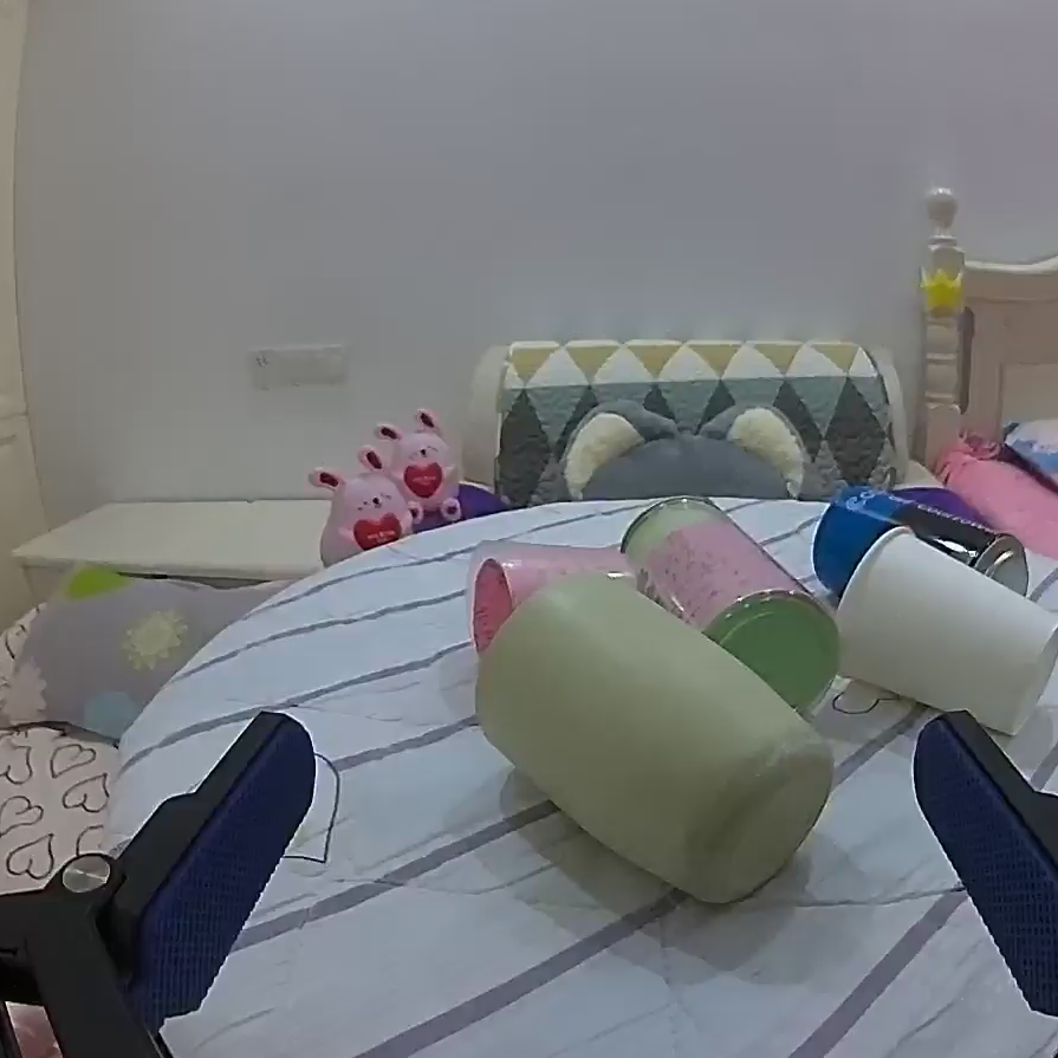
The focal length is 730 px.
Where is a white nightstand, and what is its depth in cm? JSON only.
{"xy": [214, 543], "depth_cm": 127.1}
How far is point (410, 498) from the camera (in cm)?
102.2
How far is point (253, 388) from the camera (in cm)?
144.0
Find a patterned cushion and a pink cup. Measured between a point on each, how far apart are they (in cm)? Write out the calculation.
Patterned cushion: pixel (832, 388), depth ≈ 117.4 cm
Pink cup: pixel (510, 569), depth ≈ 31.1 cm
Difference across the image ≈ 47.5 cm
Depth difference = 117.4 - 31.1 = 86.3 cm
Straight-line distance = √(difference across the image² + depth difference²) = √(47.5² + 86.3²) = 98.5 cm
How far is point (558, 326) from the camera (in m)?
1.343
